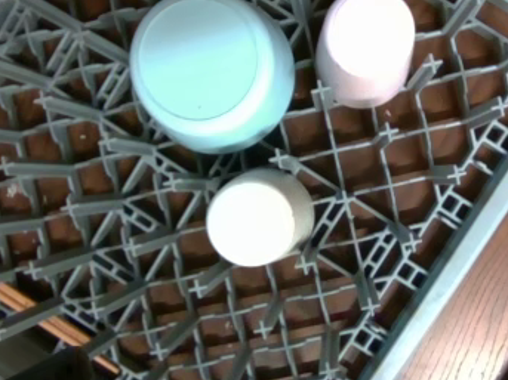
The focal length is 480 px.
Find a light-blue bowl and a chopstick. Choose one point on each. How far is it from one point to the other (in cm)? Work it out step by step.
Light-blue bowl: pixel (211, 49), depth ≈ 31.8 cm
Chopstick: pixel (12, 299), depth ≈ 41.3 cm
Difference in the image plane ≈ 26.8 cm
Depth difference = 41.3 - 31.8 = 9.5 cm
Straight-line distance = √(difference in the image plane² + depth difference²) = √(26.8² + 9.5²) = 28.4 cm
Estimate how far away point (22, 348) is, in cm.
41.4
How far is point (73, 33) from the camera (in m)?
0.396
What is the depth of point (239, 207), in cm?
31.2
